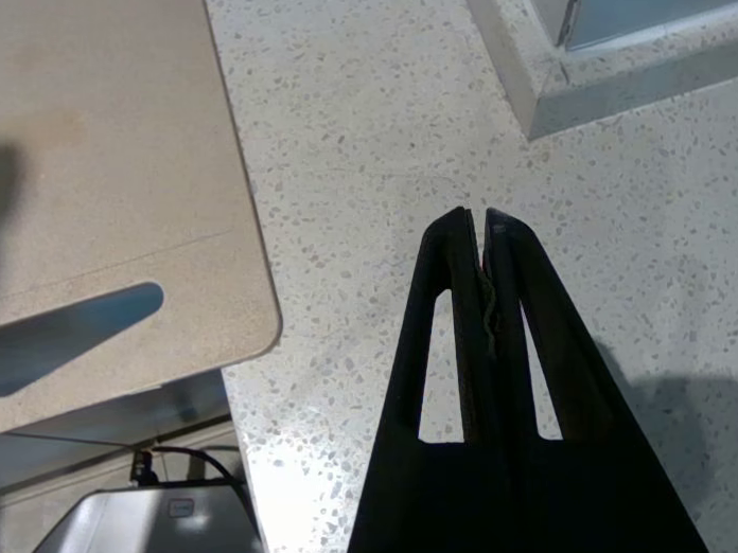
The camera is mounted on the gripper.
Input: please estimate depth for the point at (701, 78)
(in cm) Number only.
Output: 33
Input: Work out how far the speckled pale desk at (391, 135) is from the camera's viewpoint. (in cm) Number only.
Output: 35
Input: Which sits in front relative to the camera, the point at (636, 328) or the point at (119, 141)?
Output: point at (636, 328)
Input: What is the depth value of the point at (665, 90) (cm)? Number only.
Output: 34
